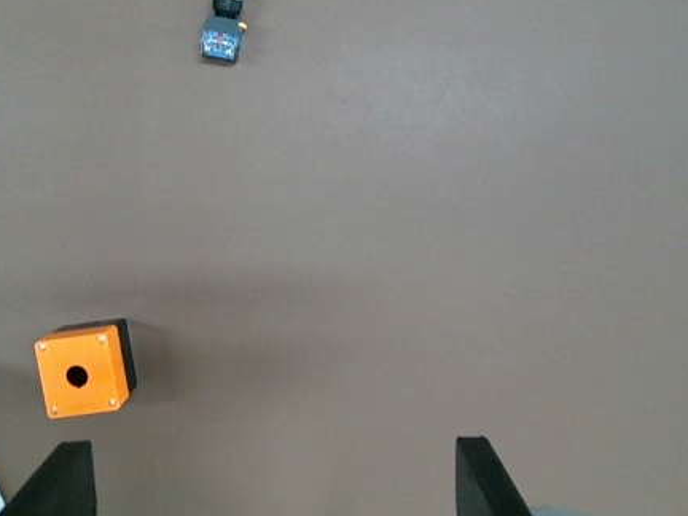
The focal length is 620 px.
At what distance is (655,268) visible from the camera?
2.171ft

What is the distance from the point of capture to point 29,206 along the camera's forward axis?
62.8 centimetres

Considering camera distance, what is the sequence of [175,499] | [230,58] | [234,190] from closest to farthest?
[230,58]
[234,190]
[175,499]

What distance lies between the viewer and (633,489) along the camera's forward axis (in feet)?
2.295

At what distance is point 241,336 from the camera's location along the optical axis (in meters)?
0.658

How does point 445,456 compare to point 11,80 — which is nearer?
point 11,80

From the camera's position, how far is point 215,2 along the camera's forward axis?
58.6 cm

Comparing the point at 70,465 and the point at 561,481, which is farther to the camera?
the point at 561,481

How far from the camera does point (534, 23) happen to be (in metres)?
0.618

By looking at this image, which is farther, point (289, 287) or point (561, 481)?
point (561, 481)

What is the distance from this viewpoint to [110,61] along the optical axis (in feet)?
1.998

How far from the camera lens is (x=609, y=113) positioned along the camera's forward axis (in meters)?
0.635

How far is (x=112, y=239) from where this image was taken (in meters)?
0.637

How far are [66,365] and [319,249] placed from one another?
0.275 m

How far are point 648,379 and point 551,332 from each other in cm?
11.9

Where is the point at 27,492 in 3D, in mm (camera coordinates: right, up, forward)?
(-65, -48, 125)

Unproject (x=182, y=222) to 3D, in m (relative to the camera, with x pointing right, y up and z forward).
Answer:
(-0.169, 0.038, 0.637)

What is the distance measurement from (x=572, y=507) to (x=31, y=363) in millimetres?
611

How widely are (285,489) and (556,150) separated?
1.523ft

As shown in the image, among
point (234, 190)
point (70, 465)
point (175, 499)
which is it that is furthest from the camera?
point (175, 499)

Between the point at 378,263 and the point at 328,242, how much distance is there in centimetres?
5.6

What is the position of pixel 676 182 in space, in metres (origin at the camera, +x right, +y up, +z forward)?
(0.344, 0.079, 0.648)

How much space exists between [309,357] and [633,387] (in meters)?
0.349
